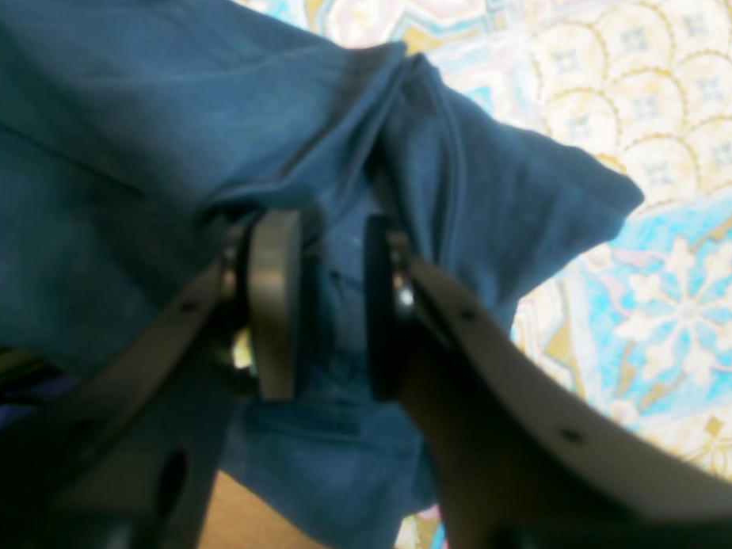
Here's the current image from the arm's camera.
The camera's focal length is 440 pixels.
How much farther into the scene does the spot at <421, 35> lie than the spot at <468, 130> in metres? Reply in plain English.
Roughly 0.037 m farther from the camera.

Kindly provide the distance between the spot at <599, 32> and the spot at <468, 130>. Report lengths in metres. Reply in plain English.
roughly 0.094 m

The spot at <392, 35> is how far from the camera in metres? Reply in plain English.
It's 0.185 m away.

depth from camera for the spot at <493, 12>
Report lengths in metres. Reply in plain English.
Roughly 0.188 m.

